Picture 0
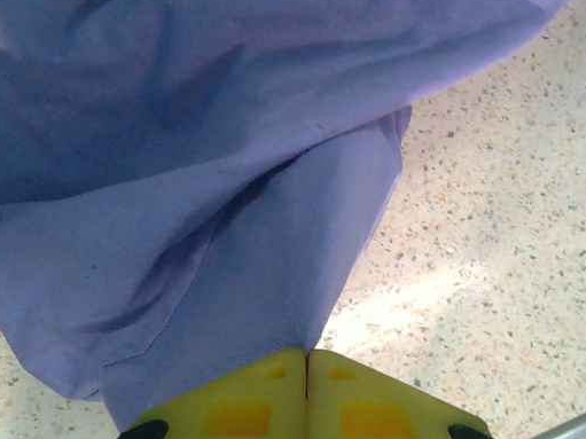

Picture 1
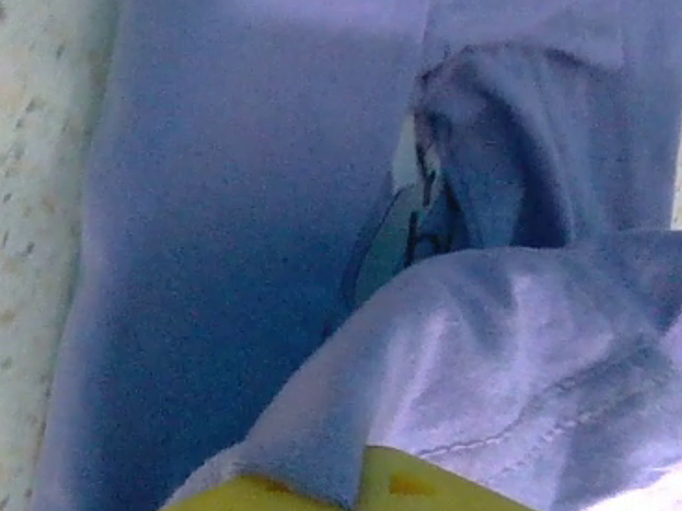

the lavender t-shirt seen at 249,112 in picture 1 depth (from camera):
15.7 cm.
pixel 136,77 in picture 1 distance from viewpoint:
14.6 cm.
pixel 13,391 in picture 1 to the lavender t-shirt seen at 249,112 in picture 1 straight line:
8.2 cm.
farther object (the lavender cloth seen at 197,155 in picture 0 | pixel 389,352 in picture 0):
Pixel 389,352 in picture 0.
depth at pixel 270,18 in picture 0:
19.4 cm.
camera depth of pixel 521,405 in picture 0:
26.0 cm.
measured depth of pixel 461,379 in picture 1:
12.0 cm.
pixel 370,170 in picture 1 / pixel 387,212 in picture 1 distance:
2.5 cm.
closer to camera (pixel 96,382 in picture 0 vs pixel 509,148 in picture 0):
Pixel 96,382 in picture 0.
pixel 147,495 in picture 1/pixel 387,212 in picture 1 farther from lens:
Pixel 387,212 in picture 1.
